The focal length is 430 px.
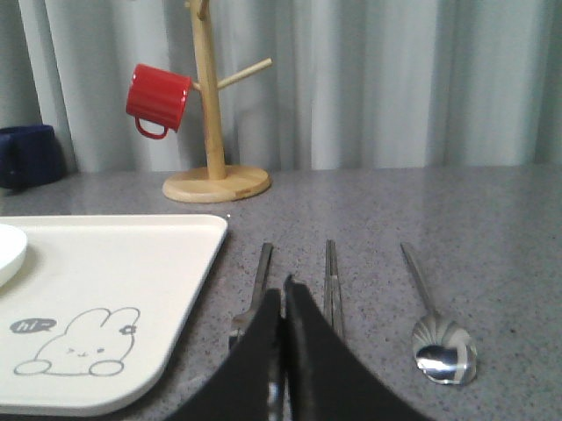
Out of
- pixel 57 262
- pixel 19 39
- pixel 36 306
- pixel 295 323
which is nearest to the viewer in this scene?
pixel 295 323

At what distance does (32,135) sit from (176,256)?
37.2cm

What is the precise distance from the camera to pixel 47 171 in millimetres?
655

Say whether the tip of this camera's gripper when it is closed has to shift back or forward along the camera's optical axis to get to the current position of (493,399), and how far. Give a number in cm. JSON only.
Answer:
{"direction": "forward", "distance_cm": 11.4}

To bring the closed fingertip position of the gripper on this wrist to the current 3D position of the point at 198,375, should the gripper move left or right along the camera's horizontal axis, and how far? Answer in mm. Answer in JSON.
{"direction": "left", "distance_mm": 50}

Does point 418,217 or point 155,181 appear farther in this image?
point 155,181

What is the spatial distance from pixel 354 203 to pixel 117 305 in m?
0.301

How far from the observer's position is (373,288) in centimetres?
33.9

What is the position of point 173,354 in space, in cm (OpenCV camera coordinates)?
(-6.6, 9.8, 27.5)

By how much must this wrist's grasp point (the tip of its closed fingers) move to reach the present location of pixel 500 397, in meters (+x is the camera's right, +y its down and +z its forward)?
(0.115, 0.073, 0.115)

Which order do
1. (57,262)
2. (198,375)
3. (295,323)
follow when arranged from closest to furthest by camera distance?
1. (295,323)
2. (198,375)
3. (57,262)

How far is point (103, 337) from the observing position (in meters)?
0.292

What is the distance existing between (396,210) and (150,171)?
399mm

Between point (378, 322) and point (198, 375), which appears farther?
point (378, 322)

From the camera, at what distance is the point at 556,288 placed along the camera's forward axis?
0.331 m

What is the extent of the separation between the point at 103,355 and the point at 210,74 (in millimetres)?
380

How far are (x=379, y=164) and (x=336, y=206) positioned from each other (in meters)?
0.192

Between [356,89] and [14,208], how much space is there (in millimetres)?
487

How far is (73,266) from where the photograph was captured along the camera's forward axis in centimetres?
39.0

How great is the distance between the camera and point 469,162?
26.00 inches

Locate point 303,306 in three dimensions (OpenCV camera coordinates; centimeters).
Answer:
(0.6, 2.4, 9.9)

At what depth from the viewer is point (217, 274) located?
0.370 metres

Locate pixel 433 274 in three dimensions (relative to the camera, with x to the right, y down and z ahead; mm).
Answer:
(127, 61, 356)

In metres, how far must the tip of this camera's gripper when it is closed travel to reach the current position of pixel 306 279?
0.245

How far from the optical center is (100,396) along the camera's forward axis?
0.737 ft

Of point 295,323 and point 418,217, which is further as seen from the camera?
point 418,217

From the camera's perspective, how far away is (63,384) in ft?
0.824
